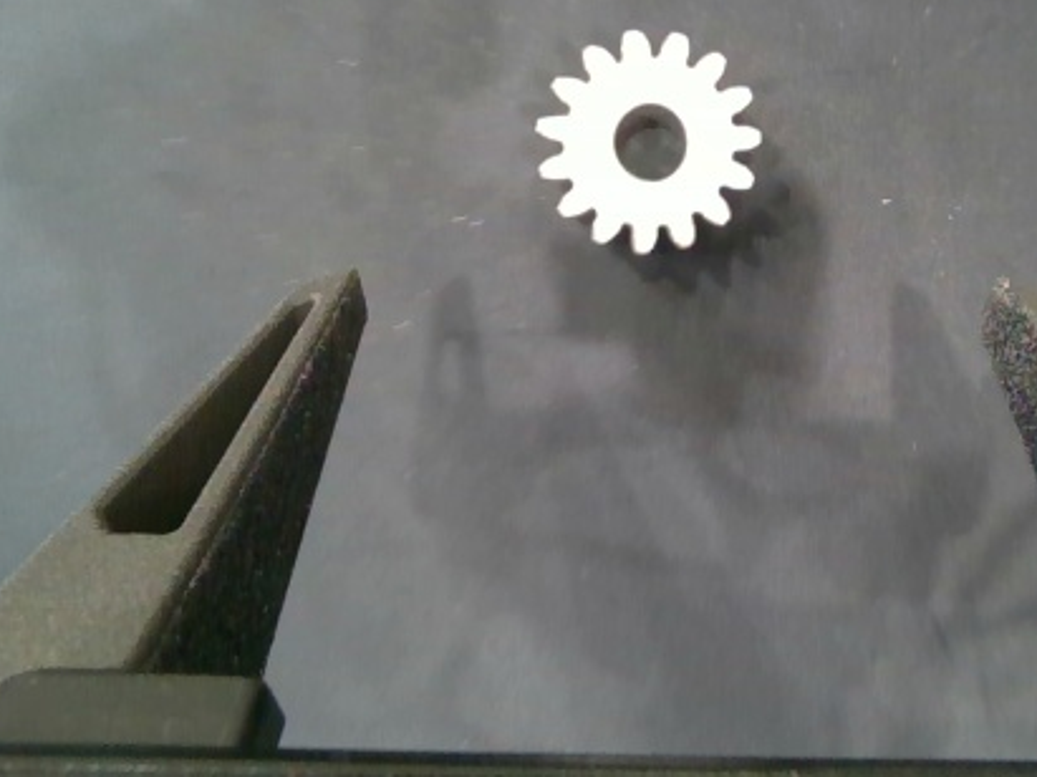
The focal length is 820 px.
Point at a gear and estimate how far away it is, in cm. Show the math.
Position in the image: (637, 87)
Endpoints: (557, 94), (735, 189)
Span in pixels = √((735 − 557)² + (189 − 94)²) = 202 px
Physical span ≈ 4.0 cm
Depth = focal length × physical span / span in pixels = 820 × 4.0 / 202 = 16.2 cm
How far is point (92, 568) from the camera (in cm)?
7.3
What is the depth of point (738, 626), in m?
0.196
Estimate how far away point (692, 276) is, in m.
0.188
